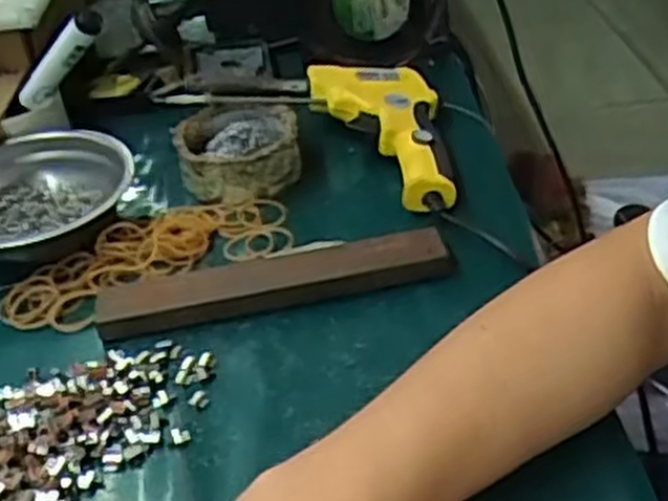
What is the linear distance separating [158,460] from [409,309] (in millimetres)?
155

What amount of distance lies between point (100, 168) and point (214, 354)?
200mm

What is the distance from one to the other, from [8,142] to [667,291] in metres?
0.44

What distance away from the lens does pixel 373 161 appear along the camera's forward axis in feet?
1.94

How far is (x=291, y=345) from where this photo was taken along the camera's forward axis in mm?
454

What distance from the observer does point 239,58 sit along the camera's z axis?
28.74 inches

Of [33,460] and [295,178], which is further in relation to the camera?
[295,178]

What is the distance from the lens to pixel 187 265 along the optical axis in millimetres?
522

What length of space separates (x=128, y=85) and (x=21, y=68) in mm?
83

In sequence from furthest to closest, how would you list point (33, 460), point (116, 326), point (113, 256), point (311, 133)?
point (311, 133) → point (113, 256) → point (116, 326) → point (33, 460)

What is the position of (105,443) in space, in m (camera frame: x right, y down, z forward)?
(-0.110, 0.093, 0.411)

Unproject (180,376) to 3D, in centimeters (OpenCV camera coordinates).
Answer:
(-7.9, 6.6, 44.2)

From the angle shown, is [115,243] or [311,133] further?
[311,133]

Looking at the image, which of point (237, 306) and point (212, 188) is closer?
point (237, 306)

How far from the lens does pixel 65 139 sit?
59.5 centimetres

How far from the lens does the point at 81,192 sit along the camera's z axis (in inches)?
23.17

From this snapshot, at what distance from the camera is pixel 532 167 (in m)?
1.07

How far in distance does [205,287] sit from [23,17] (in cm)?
29.6

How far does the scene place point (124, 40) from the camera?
0.69 meters

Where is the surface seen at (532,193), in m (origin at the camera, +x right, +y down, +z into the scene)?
(0.248, -0.072, 1.043)

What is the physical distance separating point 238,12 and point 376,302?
32.6cm

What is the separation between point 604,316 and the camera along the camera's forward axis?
35.2 cm

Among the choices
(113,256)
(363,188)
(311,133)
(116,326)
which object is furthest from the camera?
(311,133)
